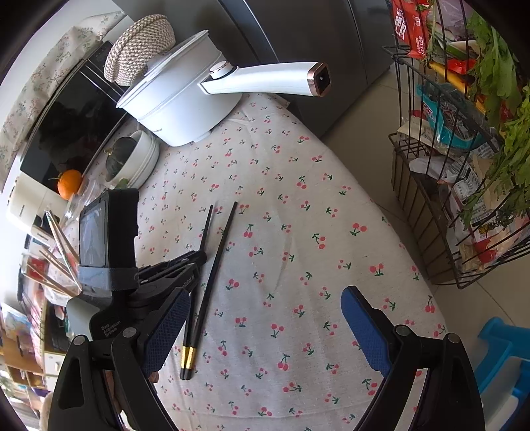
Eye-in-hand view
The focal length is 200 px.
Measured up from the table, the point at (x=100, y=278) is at 14.7 cm.
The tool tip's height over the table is 7.4 cm.
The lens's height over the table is 19.6 cm.
